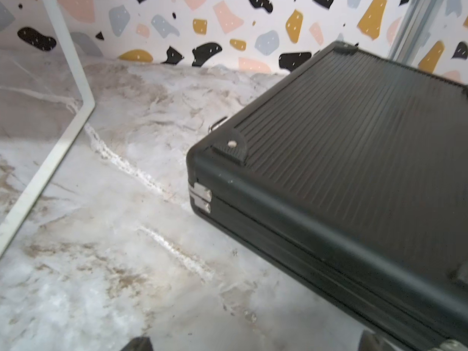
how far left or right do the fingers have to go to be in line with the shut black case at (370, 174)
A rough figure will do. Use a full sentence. The arm's lateral step to align the jaws with the shut black case at (370, 174) is 0.07m to the right.
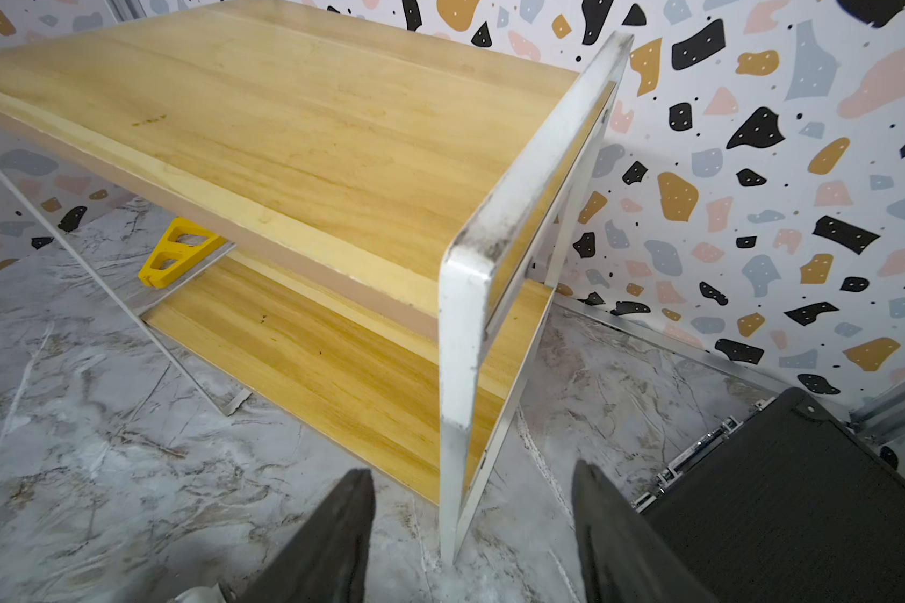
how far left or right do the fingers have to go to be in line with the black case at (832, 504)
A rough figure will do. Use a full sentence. The arm's lateral step to align the jaws with the black case at (832, 504) is 0.32m to the right.
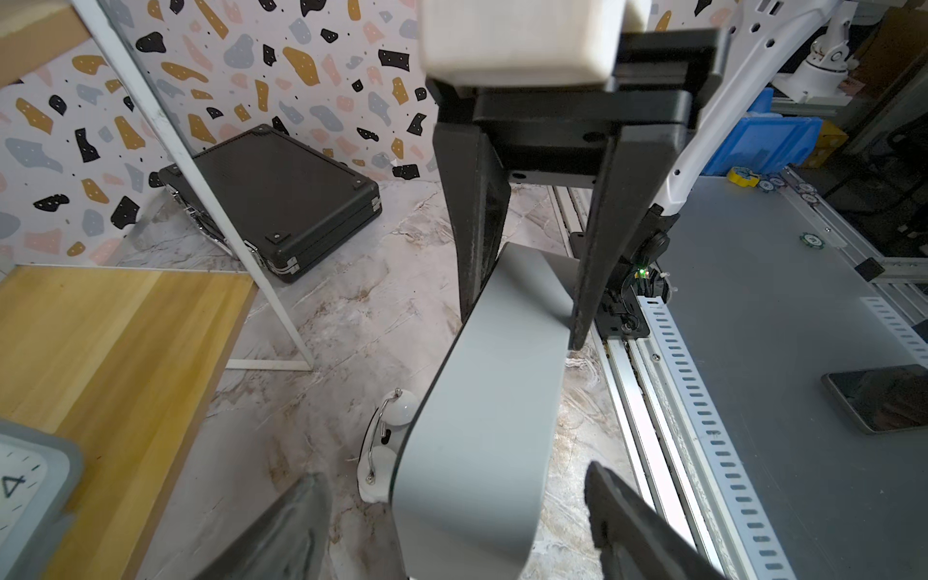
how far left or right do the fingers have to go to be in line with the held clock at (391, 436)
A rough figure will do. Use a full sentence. The arm's lateral step to align the jaws with the held clock at (391, 436) is 0.06m to the left.
